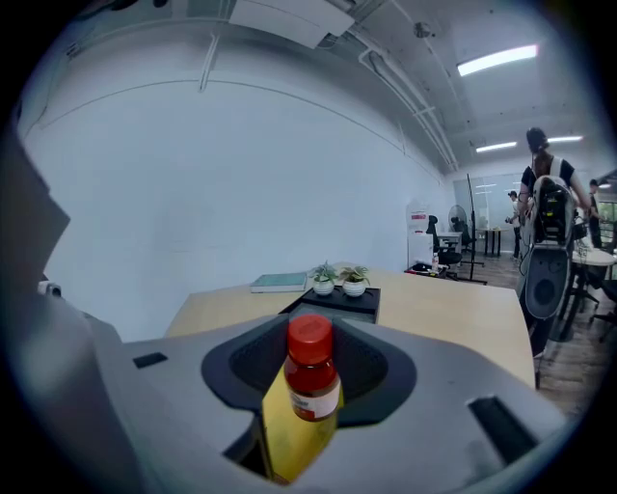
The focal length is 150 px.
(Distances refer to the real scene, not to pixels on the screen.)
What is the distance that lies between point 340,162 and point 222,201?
1007 mm

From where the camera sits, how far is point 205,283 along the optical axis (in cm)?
67.8

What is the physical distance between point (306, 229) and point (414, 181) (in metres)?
2.32

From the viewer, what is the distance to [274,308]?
487 mm

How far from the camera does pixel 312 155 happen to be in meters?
1.02

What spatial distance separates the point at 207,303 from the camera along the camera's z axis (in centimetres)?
52.4

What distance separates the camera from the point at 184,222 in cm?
62.0

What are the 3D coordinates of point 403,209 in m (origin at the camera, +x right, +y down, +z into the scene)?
(1.322, -0.478, 1.794)

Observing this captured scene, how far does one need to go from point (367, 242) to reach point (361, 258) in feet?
0.58

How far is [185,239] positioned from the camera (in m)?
0.62

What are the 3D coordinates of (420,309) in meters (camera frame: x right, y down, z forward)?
(0.344, 0.200, 0.359)

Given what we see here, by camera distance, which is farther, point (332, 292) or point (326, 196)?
point (326, 196)

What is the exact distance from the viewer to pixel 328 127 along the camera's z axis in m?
1.10

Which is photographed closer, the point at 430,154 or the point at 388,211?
the point at 388,211

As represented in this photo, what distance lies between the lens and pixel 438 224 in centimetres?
296.8

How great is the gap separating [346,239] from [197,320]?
111.3 centimetres

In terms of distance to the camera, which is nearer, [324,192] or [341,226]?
[324,192]
